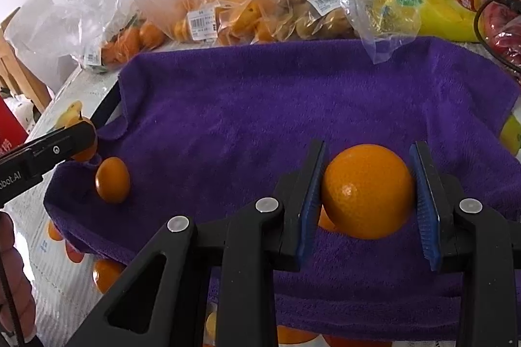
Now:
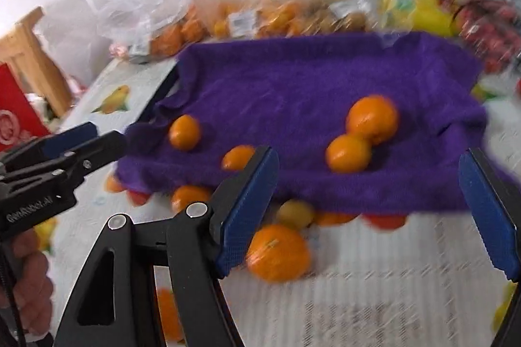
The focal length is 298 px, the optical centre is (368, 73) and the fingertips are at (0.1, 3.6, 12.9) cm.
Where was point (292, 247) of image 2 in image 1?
out of view
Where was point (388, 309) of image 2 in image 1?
out of view
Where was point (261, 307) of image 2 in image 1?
out of view
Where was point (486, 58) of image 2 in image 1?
out of view
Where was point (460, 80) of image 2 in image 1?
[487, 116]
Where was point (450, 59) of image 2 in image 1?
[473, 81]
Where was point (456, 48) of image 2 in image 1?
[482, 61]
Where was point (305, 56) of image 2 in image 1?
[271, 70]
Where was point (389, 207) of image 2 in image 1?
[362, 333]
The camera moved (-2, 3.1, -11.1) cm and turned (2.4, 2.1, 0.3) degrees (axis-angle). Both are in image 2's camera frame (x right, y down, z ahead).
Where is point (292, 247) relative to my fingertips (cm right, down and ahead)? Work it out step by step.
Same point in image 1: out of view, so can't triangulate
Estimated depth ≈ 16.4 cm
Right of the camera ≈ -4.9 cm
Down from the camera ≈ 11.2 cm
Offset = (right, down, depth) − fingertips = (-4.9, 11.2, 16.4) − (0.1, 3.6, 12.9) = (-5.0, 7.6, 3.5) cm
Would closing now pinch that exact spot? no
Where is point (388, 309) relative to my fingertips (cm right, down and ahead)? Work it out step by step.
Same point in image 1: out of view, so can't triangulate
Estimated depth ≈ 15.3 cm
Right of the camera ≈ 1.3 cm
Down from the camera ≈ 15.7 cm
Offset = (right, down, depth) − fingertips = (1.3, 15.7, 15.3) − (0.1, 3.6, 12.9) = (1.2, 12.1, 2.4) cm
Would closing now pinch that exact spot? no
